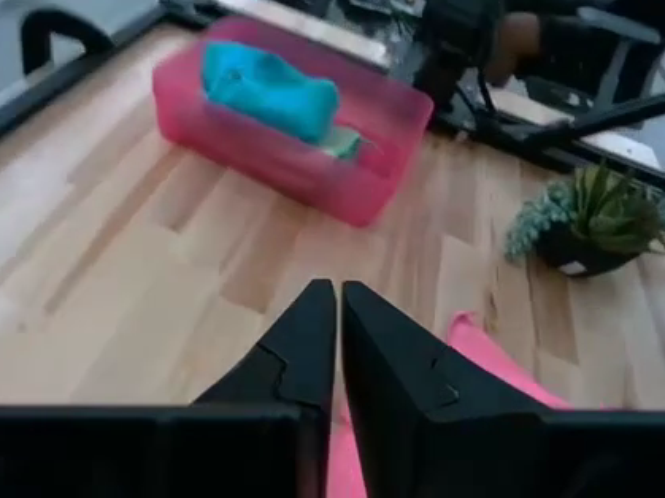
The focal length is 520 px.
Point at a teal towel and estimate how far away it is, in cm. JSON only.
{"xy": [254, 83], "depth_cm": 48.4}
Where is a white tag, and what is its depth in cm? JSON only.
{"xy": [572, 268], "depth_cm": 49.8}
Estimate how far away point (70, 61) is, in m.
0.552
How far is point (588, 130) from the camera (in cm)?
62.8
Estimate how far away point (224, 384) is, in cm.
6.4
